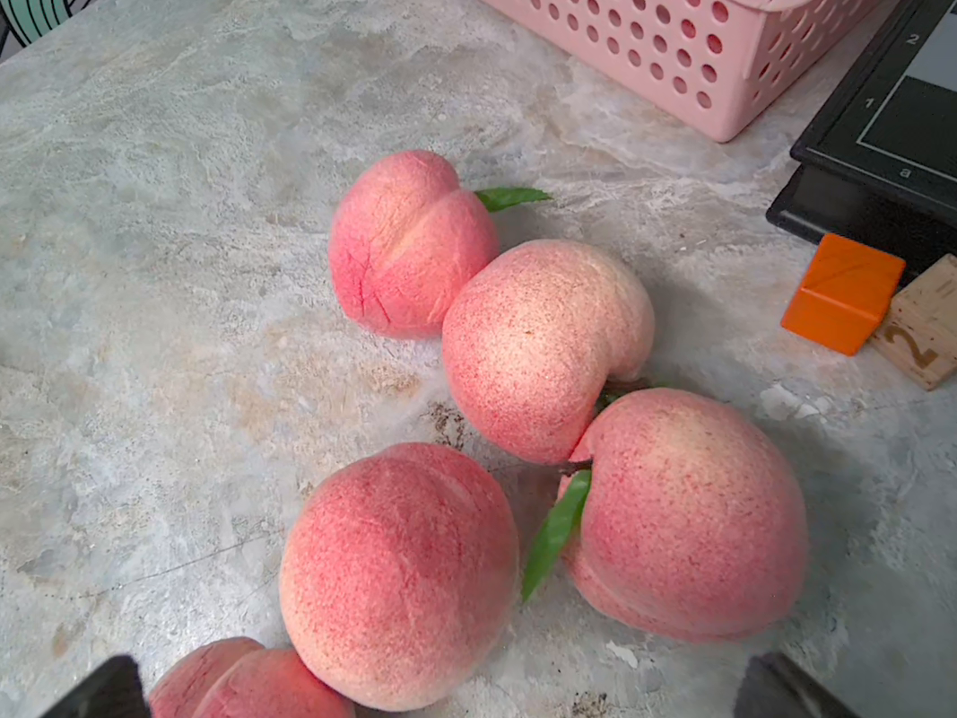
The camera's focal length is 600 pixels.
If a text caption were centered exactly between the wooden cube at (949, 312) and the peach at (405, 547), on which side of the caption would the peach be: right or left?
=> left
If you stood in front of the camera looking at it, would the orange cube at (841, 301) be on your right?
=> no
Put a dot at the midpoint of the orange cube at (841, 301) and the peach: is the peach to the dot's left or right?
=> left
